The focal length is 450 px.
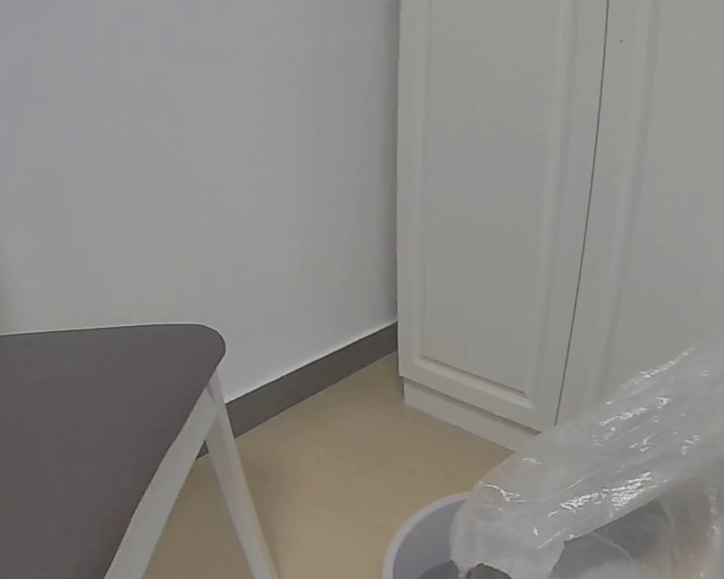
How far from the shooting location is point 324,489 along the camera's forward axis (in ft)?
2.657

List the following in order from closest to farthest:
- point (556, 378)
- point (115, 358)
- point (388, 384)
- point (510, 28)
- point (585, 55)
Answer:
point (115, 358) → point (585, 55) → point (510, 28) → point (556, 378) → point (388, 384)

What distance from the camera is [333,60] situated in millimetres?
955

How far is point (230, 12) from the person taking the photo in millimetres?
770

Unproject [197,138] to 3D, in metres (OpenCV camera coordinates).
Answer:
(-0.304, -0.274, 0.799)

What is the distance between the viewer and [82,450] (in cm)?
27.2

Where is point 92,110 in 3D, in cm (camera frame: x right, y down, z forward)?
(-43.8, -28.8, 66.2)

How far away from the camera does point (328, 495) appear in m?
0.795

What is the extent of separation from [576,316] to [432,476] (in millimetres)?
422

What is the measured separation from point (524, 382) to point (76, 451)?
72.7 centimetres

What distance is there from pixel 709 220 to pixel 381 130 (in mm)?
804

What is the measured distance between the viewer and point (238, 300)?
93.4cm

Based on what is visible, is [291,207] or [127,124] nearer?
[127,124]

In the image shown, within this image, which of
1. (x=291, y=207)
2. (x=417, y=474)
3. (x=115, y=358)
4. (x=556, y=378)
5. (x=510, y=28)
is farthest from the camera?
(x=291, y=207)

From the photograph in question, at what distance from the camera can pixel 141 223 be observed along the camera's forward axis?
76.3cm

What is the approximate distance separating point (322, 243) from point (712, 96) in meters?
0.830

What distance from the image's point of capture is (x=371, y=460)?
2.900 ft

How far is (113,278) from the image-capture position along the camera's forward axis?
0.745 metres

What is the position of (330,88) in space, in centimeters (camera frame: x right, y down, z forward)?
(-8.1, -44.7, 97.2)

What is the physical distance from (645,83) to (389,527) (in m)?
0.817

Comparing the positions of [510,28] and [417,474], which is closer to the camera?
[510,28]

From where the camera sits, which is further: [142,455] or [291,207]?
[291,207]

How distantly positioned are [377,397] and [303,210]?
490 millimetres
